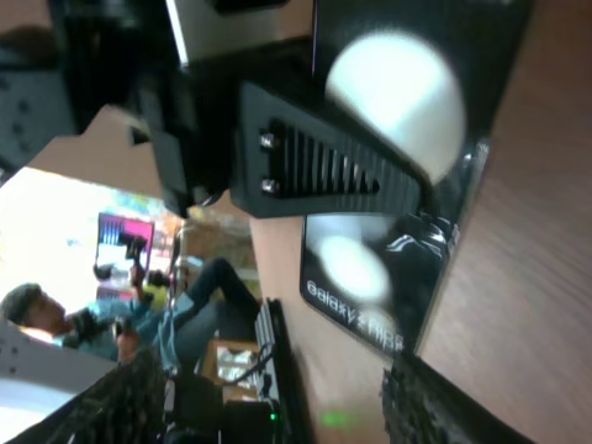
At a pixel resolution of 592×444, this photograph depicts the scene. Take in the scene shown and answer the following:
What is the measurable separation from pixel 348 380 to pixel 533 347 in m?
0.21

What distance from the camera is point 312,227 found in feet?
0.62

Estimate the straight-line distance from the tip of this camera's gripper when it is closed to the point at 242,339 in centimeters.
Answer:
180.8

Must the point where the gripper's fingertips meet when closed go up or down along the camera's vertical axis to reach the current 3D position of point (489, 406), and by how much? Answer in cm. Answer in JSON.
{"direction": "down", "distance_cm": 7.6}

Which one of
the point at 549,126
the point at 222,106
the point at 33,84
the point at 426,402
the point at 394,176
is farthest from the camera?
the point at 549,126

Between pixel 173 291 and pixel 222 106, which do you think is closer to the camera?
pixel 222 106

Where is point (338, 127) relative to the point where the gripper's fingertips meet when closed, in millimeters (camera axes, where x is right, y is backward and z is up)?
(19, -49, 68)

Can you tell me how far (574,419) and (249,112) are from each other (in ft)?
0.69

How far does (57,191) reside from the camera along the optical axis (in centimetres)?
229.1

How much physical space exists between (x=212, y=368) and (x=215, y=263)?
48.4cm

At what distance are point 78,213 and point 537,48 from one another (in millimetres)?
2521

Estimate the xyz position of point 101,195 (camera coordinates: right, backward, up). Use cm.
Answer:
(-117.9, -237.1, 16.0)

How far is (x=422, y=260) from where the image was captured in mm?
153

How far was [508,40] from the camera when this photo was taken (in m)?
0.11

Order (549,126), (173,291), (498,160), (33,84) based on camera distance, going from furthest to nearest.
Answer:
1. (173,291)
2. (498,160)
3. (549,126)
4. (33,84)

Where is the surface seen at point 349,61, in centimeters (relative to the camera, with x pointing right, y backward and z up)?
(1.9, -14.1, 5.6)

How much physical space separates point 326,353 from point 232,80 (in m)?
0.36

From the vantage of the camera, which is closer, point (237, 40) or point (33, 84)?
point (237, 40)

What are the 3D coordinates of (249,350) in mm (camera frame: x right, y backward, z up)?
(-214, -1836, -594)

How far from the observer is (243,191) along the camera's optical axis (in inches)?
7.12

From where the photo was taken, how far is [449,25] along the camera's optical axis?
0.374 ft

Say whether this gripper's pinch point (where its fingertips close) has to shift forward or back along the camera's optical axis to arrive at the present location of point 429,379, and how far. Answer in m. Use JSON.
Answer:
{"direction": "back", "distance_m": 0.018}

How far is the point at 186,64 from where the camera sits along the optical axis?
0.16 metres

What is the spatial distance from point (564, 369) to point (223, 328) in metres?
1.67

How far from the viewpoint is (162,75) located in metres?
0.15

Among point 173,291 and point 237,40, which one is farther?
point 173,291

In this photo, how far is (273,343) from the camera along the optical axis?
0.56m
